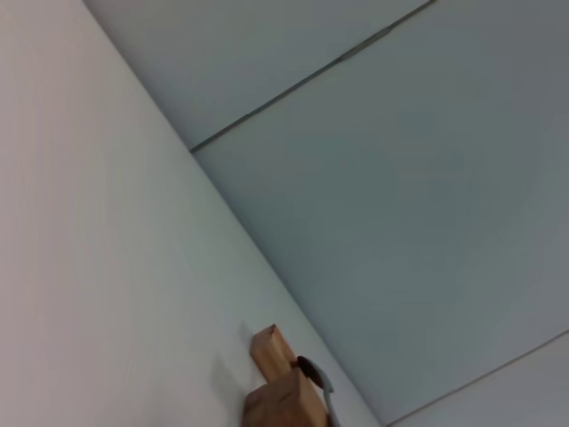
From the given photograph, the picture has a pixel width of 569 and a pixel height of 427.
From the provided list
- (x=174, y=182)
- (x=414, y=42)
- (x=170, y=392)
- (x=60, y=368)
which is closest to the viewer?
(x=60, y=368)

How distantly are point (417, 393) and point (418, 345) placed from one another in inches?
2.54

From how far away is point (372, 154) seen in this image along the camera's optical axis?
0.513m

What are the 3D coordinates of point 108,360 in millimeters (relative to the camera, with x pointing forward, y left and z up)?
(164, 51, -43)

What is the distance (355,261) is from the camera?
55.4 centimetres

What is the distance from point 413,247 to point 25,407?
473 mm

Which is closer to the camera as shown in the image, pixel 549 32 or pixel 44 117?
pixel 44 117

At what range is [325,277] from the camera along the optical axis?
559mm

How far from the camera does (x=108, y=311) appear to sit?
0.181 m

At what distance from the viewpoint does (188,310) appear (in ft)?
0.828

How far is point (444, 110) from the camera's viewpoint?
503 mm

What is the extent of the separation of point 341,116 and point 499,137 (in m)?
0.153

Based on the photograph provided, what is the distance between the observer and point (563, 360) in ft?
2.021

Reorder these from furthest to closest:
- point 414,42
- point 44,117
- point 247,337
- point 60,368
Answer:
point 414,42, point 247,337, point 44,117, point 60,368

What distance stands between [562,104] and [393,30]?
0.178m

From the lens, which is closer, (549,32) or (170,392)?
(170,392)

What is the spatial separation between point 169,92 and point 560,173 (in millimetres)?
381

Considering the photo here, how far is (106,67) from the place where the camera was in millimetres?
380

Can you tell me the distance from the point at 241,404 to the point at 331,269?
322mm

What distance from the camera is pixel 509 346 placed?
0.602 m

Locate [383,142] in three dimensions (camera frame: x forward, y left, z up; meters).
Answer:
(0.509, -0.099, 0.069)

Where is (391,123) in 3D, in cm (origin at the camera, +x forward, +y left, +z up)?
(50.3, -10.5, 8.6)

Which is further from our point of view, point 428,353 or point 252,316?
point 428,353
